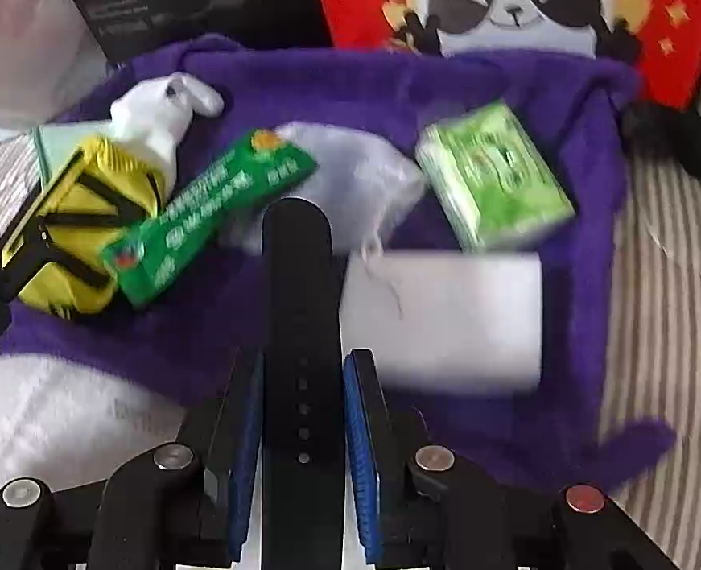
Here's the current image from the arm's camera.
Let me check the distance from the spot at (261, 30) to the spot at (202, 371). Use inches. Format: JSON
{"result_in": 8.8}
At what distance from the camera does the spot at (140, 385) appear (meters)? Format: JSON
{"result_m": 0.229}
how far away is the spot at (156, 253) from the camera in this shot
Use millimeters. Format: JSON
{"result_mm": 242}
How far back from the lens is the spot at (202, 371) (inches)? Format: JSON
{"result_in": 9.0}
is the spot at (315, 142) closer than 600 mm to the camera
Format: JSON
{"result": true}
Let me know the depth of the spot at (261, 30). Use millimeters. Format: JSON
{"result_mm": 297}
